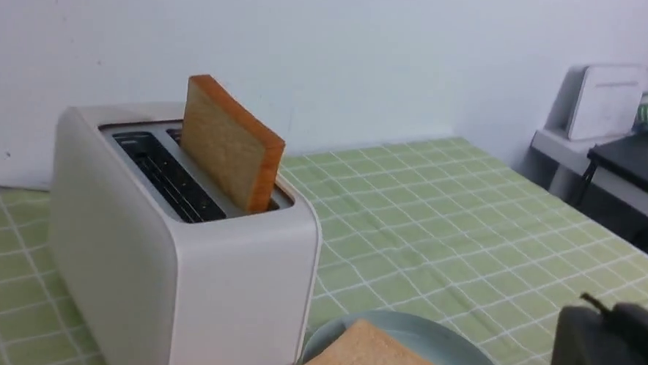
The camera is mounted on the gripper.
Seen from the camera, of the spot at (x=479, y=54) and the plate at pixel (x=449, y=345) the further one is the spot at (x=479, y=54).
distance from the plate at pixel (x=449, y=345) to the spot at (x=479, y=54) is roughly 25.1 in
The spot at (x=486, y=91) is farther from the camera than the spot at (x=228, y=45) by 14.2 in.
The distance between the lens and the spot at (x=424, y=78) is 42.4 in.
